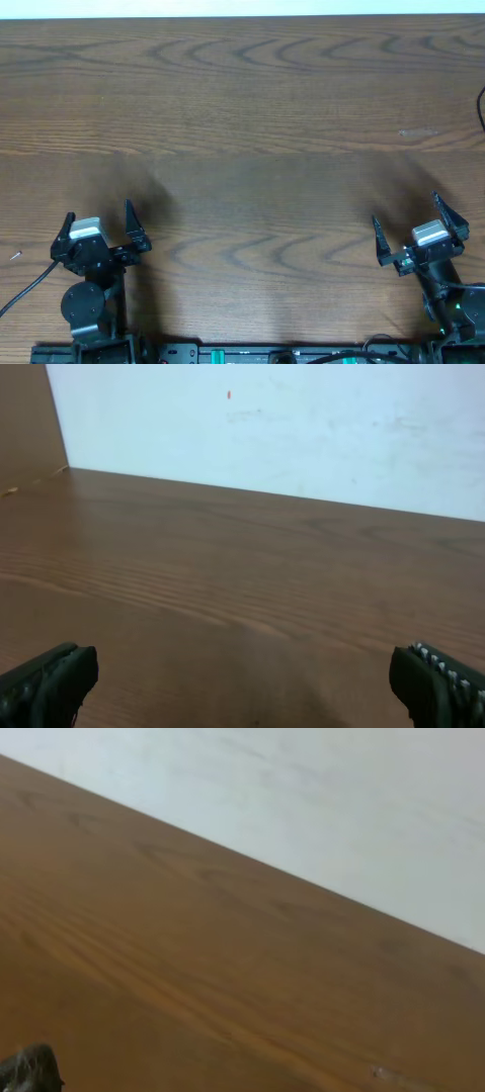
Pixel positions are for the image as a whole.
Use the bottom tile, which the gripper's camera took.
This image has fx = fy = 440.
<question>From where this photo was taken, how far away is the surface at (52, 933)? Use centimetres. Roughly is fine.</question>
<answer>Seen from the camera, the surface at (52, 933) lies at a depth of 40 cm.</answer>
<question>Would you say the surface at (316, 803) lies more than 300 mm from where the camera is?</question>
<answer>Yep.</answer>
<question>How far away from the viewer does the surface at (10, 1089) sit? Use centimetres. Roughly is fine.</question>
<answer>The estimated depth of the surface at (10, 1089) from the camera is 8 cm.</answer>
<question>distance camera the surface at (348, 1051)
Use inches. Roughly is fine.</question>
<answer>Measured from the camera, the surface at (348, 1051) is 14 in away.</answer>
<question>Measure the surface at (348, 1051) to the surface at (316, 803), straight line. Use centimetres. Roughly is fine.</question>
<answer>The distance separating the surface at (348, 1051) and the surface at (316, 803) is roughly 35 cm.</answer>
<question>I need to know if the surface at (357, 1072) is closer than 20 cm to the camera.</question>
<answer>Nope.</answer>
